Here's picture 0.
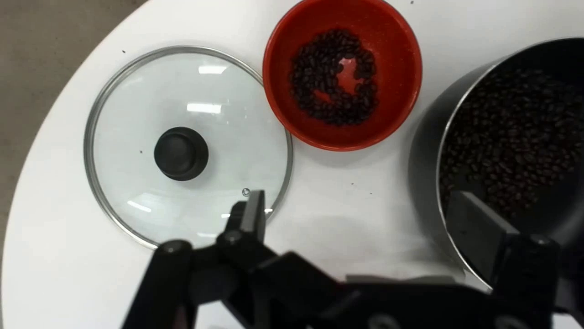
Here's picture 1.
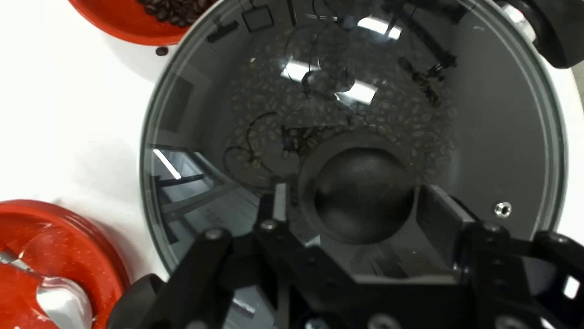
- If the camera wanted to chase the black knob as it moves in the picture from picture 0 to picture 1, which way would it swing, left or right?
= right
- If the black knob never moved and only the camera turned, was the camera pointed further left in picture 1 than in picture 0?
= yes
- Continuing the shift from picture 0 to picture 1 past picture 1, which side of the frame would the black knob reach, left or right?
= right
